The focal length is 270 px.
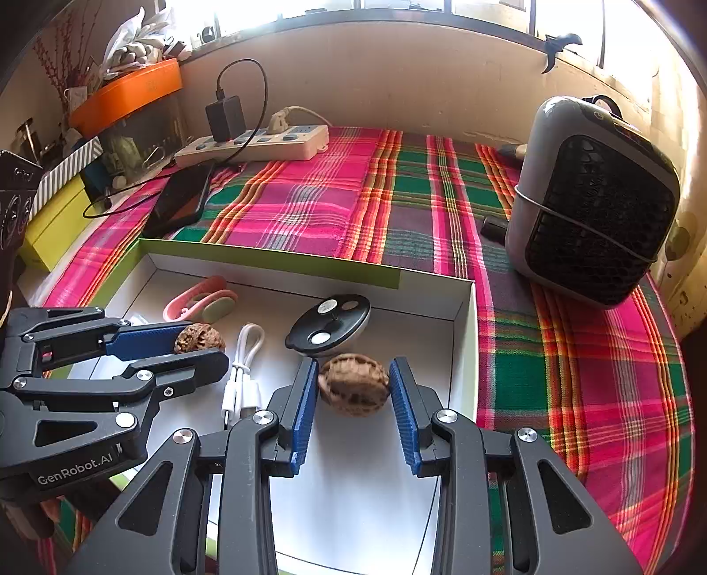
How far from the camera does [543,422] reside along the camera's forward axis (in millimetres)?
107

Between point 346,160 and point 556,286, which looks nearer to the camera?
point 556,286

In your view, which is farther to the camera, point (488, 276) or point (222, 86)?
point (222, 86)

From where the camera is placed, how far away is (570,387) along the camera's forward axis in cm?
11.6

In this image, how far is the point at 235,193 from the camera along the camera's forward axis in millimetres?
256

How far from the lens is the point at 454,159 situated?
0.30 m

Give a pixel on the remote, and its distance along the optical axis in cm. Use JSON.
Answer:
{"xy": [329, 325], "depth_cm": 12.7}

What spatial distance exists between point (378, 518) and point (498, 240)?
0.678 feet

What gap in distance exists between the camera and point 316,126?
31.9cm

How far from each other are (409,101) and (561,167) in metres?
0.35

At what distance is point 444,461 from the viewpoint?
64mm

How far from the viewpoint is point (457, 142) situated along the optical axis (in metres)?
0.34

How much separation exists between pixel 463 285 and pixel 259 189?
0.735ft

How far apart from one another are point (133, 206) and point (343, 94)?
37.0 centimetres

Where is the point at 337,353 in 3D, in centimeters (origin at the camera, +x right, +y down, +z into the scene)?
(-0.6, 2.5, 12.0)

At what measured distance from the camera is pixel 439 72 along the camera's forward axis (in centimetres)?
29.4

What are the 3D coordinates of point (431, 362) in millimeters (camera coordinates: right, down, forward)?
(41, 34, 135)

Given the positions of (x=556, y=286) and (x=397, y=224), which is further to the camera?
(x=397, y=224)
